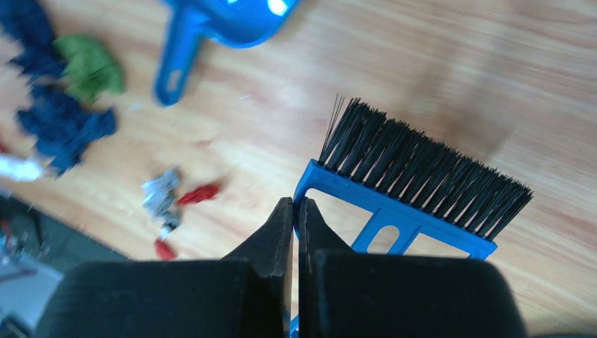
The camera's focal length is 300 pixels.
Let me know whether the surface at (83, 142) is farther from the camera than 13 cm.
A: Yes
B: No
A
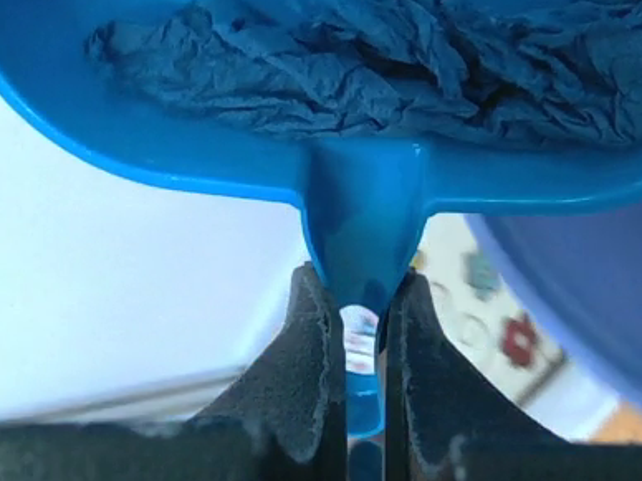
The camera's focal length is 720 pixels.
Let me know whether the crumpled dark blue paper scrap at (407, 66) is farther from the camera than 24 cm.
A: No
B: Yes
A
